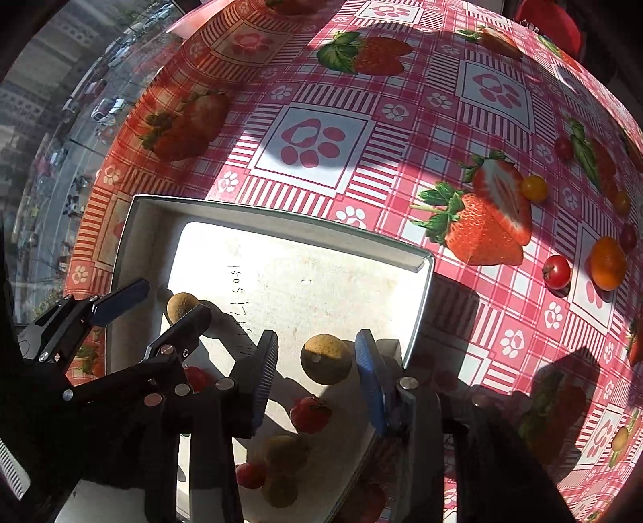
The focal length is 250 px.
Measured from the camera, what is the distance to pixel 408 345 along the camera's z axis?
9.7 centimetres

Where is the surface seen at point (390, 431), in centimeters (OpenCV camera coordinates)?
(2.3, 4.8, 6.3)

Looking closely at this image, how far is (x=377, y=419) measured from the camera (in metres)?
0.071

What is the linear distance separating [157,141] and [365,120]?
0.598ft

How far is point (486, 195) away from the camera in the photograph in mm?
123

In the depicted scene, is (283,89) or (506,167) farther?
(283,89)

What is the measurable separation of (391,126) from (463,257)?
0.100m

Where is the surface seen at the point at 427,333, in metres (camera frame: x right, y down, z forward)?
(0.064, 0.033, 0.127)

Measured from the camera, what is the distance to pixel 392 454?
0.405 ft

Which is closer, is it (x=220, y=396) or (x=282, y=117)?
(x=220, y=396)

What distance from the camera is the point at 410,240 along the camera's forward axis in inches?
5.31

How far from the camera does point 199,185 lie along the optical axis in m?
0.176

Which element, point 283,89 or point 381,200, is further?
point 283,89

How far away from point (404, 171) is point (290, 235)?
0.082 metres

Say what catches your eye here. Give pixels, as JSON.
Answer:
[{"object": "orange fruit", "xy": [607, 263]}, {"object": "small yellow tomato", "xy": [534, 189]}, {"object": "red cherry tomato", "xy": [556, 271]}]

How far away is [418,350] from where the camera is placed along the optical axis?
0.418 feet

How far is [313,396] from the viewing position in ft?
0.423
